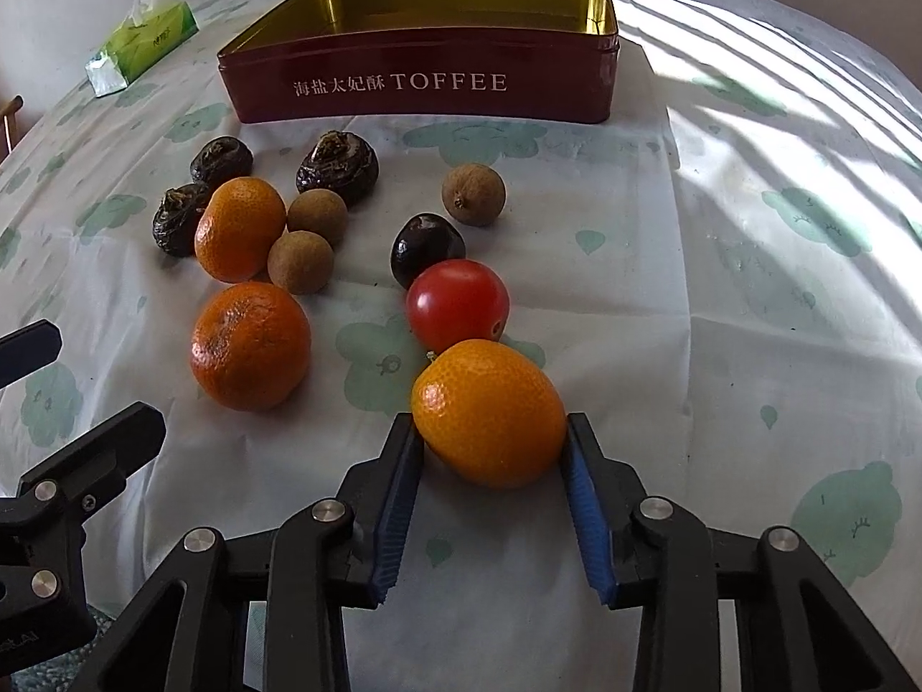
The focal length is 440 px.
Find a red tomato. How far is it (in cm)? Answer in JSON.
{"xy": [457, 300], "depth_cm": 12.5}
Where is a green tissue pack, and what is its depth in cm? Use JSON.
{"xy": [166, 15], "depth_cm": 33.9}
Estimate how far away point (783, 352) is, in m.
0.138
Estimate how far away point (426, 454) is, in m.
0.125
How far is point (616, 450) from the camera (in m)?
0.123
